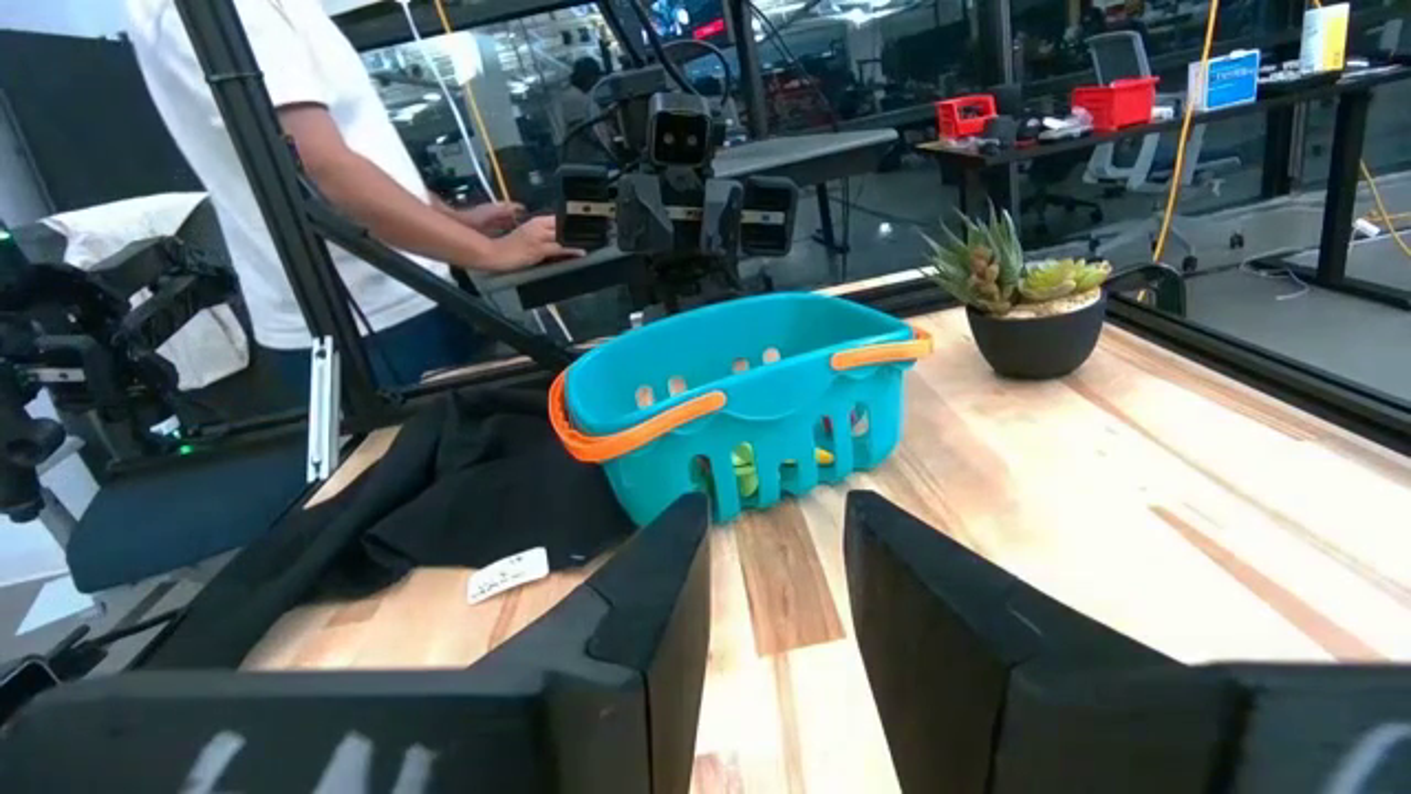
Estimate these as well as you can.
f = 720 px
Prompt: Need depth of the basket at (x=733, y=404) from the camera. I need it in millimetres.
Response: Approximately 396 mm.

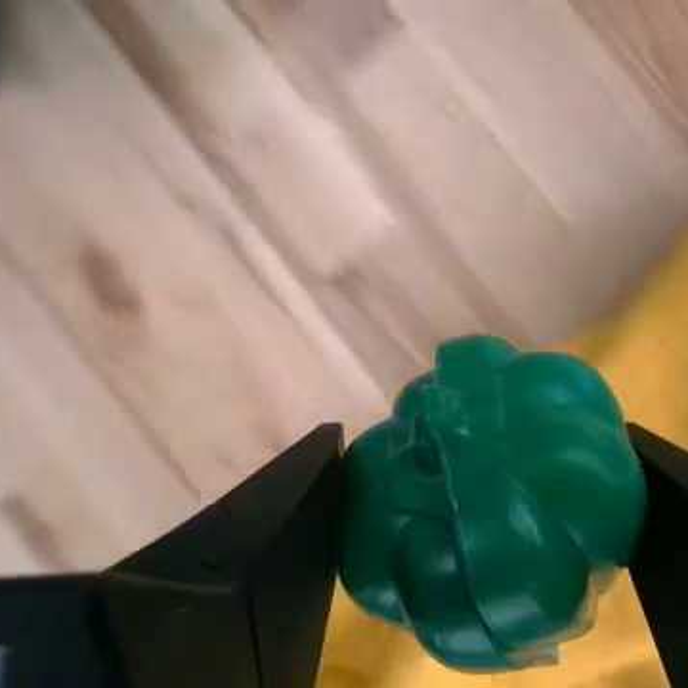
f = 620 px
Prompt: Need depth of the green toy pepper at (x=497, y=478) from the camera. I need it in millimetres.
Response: Approximately 82 mm.

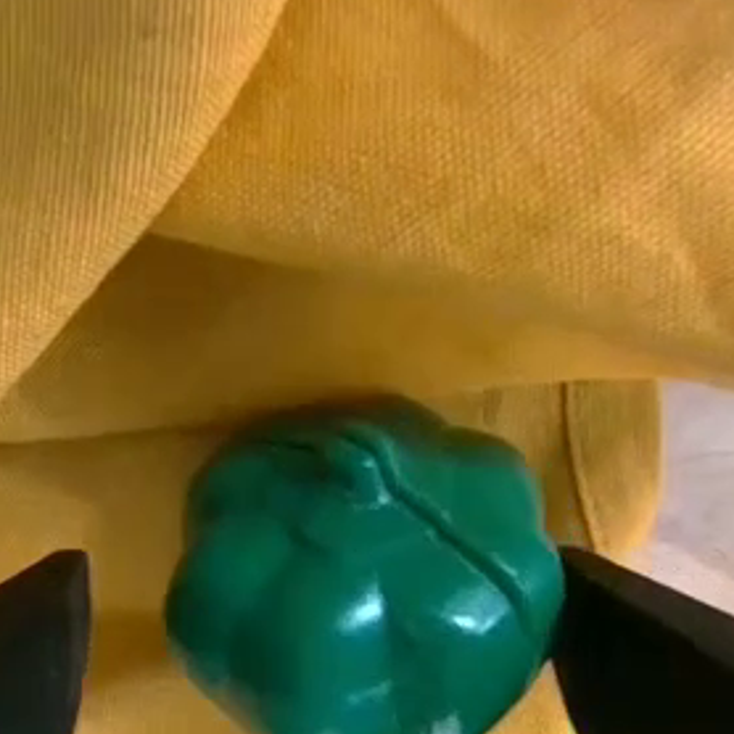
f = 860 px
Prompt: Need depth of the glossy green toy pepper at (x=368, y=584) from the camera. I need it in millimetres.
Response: Approximately 89 mm.

